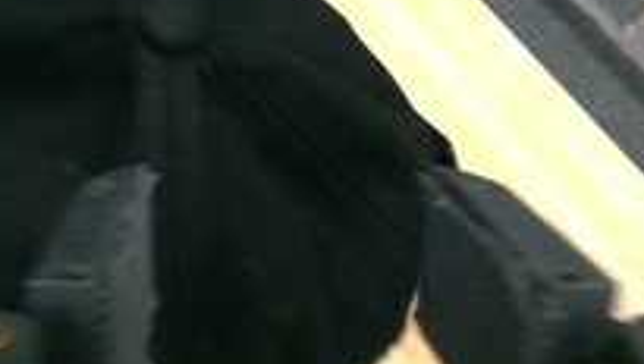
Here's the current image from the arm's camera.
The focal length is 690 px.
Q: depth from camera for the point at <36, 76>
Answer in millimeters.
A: 122 mm
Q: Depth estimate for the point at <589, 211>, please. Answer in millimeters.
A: 488 mm
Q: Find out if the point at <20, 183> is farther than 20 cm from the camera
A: Nope
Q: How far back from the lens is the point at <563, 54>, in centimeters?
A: 147.2 cm
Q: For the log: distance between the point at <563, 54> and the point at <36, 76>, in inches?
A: 58.0 in
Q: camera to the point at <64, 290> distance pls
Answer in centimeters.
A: 6.8 cm
